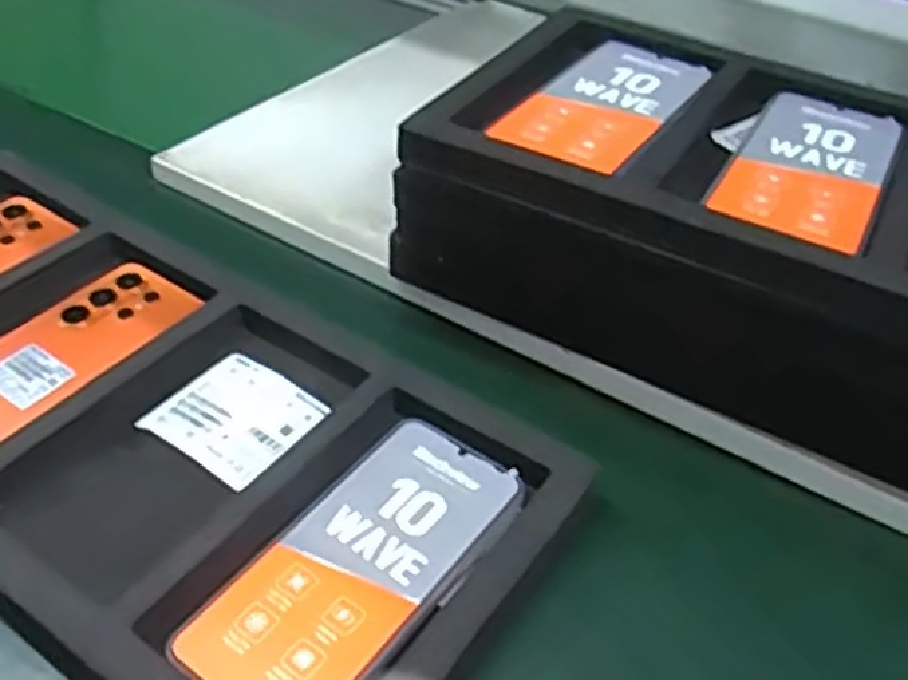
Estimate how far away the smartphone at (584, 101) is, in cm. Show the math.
Opposite edges: (486, 134), (711, 73)
True size parallel to the image plane ≈ 13.7 cm
Size in the image = √((711 − 486)² + (134 − 73)²) = 233 px
Focal length ≈ 890 px
Depth = focal length × true size ÷ size in the image = 890 × 13.7 ÷ 233 = 52.3 cm
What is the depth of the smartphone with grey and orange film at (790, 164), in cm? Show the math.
Opposite edges: (738, 145), (882, 193)
True size parallel to the image plane ≈ 8.2 cm
Size in the image = √((882 − 738)² + (193 − 145)²) = 152 px
Depth = focal length × true size ÷ size in the image = 890 × 8.2 ÷ 152 = 48.0 cm
